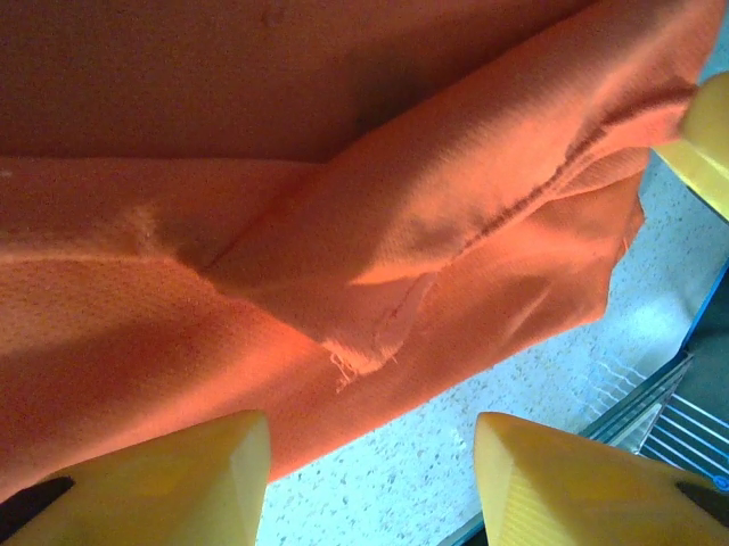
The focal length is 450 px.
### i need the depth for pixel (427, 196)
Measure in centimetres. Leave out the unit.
9.5

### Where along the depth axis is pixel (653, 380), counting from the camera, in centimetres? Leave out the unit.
45.0

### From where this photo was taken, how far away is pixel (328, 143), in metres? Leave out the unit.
0.099

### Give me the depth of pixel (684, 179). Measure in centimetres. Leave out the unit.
15.8

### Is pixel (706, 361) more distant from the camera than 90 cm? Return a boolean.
False

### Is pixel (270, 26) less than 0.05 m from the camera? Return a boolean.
False

